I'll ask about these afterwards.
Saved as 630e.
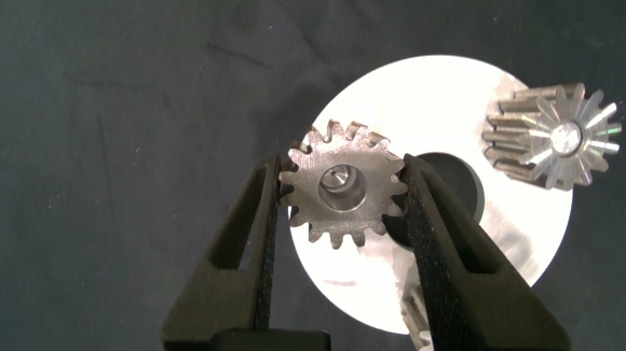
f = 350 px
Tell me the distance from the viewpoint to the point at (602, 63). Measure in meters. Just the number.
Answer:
0.168
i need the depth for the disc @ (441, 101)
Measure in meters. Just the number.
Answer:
0.160
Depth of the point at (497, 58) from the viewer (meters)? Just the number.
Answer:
0.165
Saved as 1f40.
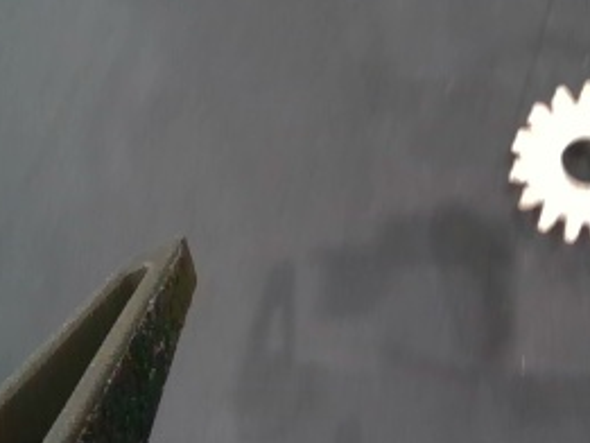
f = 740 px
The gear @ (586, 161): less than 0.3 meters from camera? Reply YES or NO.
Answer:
YES
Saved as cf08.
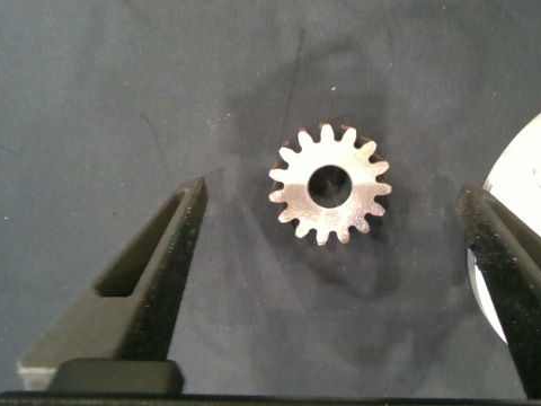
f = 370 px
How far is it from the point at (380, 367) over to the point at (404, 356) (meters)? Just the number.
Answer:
0.012
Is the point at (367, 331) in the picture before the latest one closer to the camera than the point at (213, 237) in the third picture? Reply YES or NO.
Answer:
NO
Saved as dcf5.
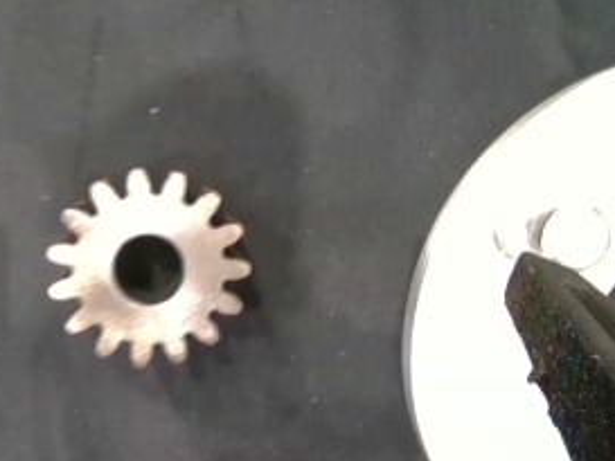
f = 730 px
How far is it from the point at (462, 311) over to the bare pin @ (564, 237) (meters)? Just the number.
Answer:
0.034
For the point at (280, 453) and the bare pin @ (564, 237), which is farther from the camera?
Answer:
point at (280, 453)
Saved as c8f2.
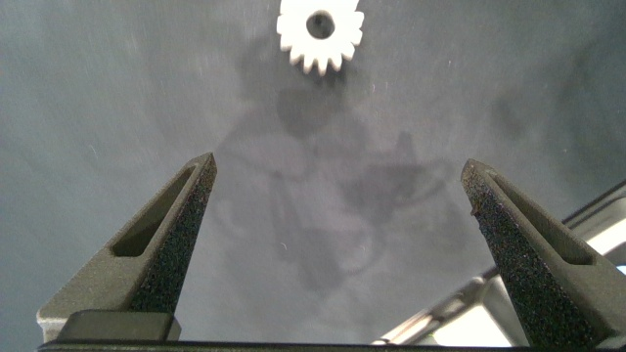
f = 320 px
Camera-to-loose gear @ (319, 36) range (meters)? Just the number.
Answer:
0.169
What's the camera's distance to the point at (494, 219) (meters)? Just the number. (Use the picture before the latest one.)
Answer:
0.184
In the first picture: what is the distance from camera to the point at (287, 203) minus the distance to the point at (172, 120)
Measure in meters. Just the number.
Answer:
-0.046
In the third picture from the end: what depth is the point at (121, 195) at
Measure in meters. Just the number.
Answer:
0.158
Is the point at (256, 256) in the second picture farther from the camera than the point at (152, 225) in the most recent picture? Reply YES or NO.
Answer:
YES
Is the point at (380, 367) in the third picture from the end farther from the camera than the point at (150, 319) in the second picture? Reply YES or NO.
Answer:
YES
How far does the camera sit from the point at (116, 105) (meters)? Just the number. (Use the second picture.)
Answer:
0.245
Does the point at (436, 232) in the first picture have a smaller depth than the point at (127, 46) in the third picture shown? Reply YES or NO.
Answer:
YES
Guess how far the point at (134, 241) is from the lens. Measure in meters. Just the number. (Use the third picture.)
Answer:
0.094
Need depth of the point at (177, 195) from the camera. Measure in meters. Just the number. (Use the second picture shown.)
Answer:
0.241
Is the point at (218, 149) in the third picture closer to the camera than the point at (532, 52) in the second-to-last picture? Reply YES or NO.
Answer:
YES
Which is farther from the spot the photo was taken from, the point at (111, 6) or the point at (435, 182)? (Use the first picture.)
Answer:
point at (111, 6)
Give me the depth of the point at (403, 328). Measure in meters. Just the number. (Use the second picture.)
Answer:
0.230
